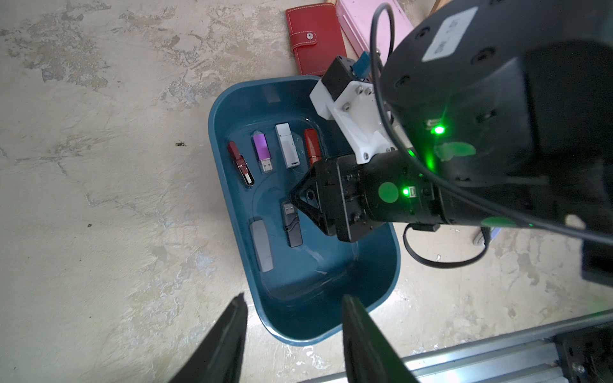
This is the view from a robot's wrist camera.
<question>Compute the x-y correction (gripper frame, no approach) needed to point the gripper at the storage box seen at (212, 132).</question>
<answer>Left by 82 mm; up by 38 mm</answer>
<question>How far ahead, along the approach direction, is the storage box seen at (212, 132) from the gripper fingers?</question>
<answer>Approx. 143 mm</answer>
